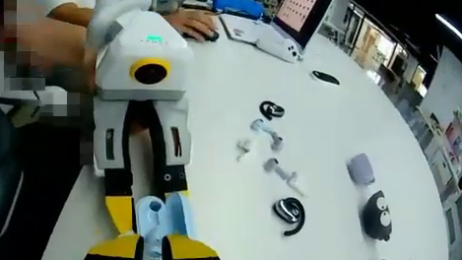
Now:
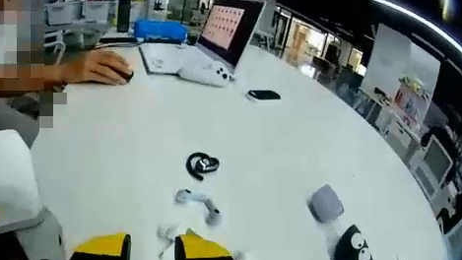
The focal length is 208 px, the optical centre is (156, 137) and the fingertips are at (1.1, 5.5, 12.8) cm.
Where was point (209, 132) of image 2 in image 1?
[278, 92]
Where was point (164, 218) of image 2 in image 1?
[242, 136]
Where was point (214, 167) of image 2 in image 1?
[280, 113]
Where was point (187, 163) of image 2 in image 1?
[260, 106]
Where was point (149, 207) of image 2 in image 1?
[230, 128]
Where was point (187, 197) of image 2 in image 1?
[260, 126]
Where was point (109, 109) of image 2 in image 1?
[199, 58]
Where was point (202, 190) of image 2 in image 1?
[270, 125]
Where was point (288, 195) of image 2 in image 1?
[332, 152]
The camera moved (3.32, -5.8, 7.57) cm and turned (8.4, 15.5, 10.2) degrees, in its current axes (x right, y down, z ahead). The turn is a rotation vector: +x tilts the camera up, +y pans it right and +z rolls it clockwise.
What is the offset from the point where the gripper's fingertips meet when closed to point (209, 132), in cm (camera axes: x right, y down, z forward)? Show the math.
Match in image 1: (278, 92)
Lens distortion: too large to triangulate
Depth by eye ≈ 33.2 cm
Right of the camera ≈ 8.7 cm
Down from the camera ≈ -0.8 cm
From the fingertips = (right, down, depth) − fingertips = (8.7, -0.8, 33.2) − (1.1, 5.5, 12.8) = (7.6, -6.3, 20.4) cm
Between the fingers? no
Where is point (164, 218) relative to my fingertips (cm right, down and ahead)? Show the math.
Match in image 1: (242, 136)
Lens distortion: too large to triangulate
Depth by eye ≈ 20.0 cm
Right of the camera ≈ 0.8 cm
Down from the camera ≈ 8.2 cm
From the fingertips = (right, down, depth) − fingertips = (0.8, 8.2, 20.0) − (1.1, 5.5, 12.8) = (-0.3, 2.7, 7.2) cm
Between the fingers? no
